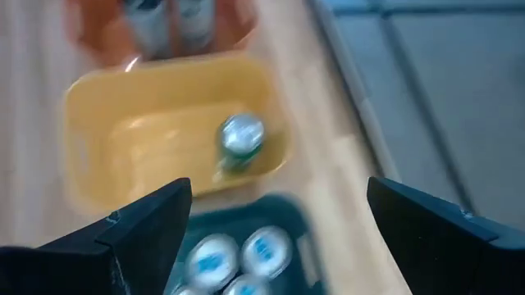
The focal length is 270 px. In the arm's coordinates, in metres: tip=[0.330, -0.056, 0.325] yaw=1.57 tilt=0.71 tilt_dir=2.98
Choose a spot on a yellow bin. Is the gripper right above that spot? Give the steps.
Yellow bin: pixel (144, 114)
Where the gripper would land: (237, 226)
Error right in the picture ≈ -0.163 m
Error up in the picture ≈ 0.180 m
Picture right, in the arm's axes = (cos(yaw), sin(yaw)) = (cos(1.57), sin(1.57)) = (0.001, 1.000)
Picture up, in the arm's axes = (-sin(yaw), cos(yaw)) = (-1.000, 0.001)
Move = error right × picture right + error up × picture up = -0.163 × (0.001, 1.000) + 0.180 × (-1.000, 0.001) = (-0.180, -0.163) m
Target = tip + move = (0.330, -0.056) + (-0.180, -0.163) = (0.150, -0.219) m
Distance to move = √((-0.180)² + (-0.163)²) = 0.243 m
Lined up (within 0.02 m)? 0.243 ≥ 0.02, so no
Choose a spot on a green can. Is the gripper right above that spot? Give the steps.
Green can: pixel (241, 130)
Where the gripper would land: (237, 226)
Error right in the picture ≈ -0.005 m
Error up in the picture ≈ 0.116 m
Picture right, in the arm's axes = (cos(yaw), sin(yaw)) = (cos(1.57), sin(1.57)) = (0.001, 1.000)
Picture up, in the arm's axes = (-sin(yaw), cos(yaw)) = (-1.000, 0.001)
Move = error right × picture right + error up × picture up = -0.005 × (0.001, 1.000) + 0.116 × (-1.000, 0.001) = (-0.116, -0.005) m
Target = tip + move = (0.330, -0.056) + (-0.116, -0.005) = (0.214, -0.061) m
Distance to move = √((-0.116)² + (-0.005)²) = 0.116 m
Lined up (within 0.02 m)? 0.116 ≥ 0.02, so no
